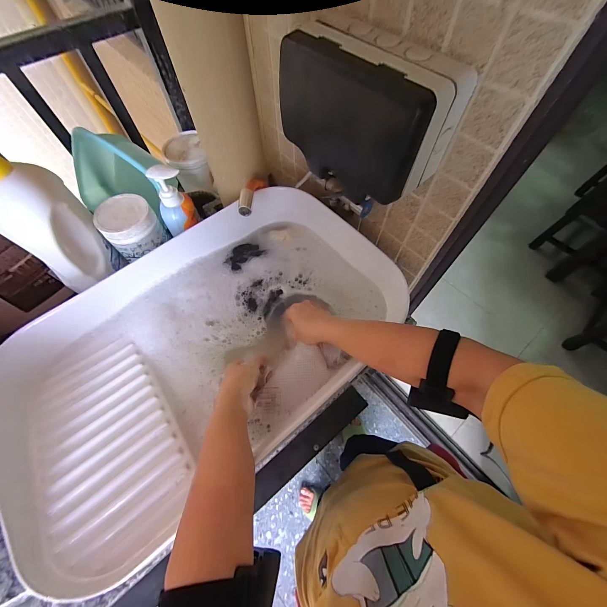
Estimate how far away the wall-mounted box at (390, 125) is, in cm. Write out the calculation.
Opposite edges: (280, 46), (469, 99)
Physical size: about 23.8 cm
Size in the image = sqrt((469 - 280)^2 + (99 - 46)^2) = 196 px
Focal length: about 280 px
Depth = focal length * physical size / size in the image = 280 * 23.8 / 196 = 34.0 cm
